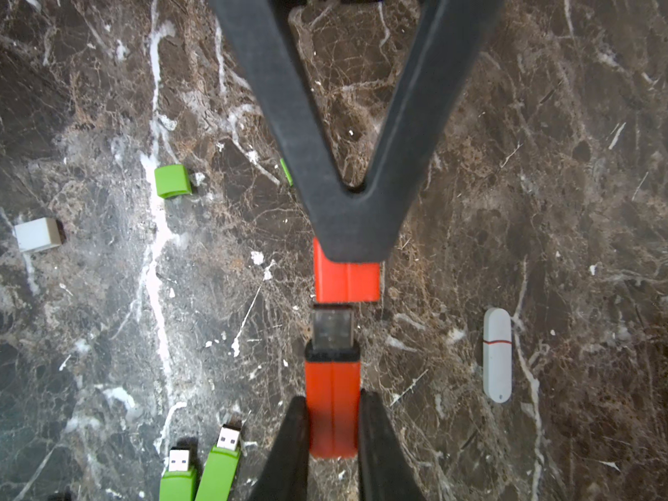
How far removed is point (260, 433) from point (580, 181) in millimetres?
292

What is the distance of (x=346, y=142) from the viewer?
199 millimetres

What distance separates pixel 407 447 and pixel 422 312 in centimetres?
8.6

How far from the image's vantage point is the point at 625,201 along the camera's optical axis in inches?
8.73

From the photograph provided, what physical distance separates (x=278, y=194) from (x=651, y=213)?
29.6cm

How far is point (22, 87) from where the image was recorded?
0.587ft

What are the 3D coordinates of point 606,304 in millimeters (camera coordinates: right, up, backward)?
(210, -39, -216)

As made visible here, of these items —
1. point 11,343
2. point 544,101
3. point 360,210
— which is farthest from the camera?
point 544,101

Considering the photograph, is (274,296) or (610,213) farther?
(610,213)

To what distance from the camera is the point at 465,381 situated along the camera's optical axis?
7.89 inches

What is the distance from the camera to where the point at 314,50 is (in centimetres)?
20.0

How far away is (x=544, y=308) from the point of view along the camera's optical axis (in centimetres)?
21.0

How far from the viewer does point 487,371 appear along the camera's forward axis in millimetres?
196

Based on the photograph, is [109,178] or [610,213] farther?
[610,213]

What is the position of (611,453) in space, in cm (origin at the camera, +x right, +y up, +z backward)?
(20.9, -14.2, -21.0)

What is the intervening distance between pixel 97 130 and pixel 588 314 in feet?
1.213

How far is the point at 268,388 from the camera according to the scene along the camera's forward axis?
0.609ft
